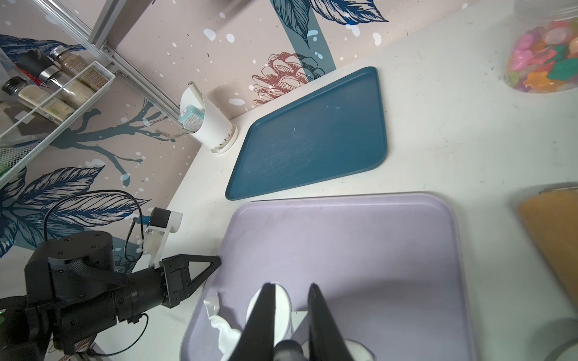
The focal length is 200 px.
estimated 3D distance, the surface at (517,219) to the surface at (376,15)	0.461m.
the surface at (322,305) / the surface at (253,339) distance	0.027m.
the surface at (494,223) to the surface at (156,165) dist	0.902m.
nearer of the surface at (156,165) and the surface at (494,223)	The surface at (494,223).
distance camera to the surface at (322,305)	0.077m.
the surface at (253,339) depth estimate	0.063m.
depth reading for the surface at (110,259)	0.260m.
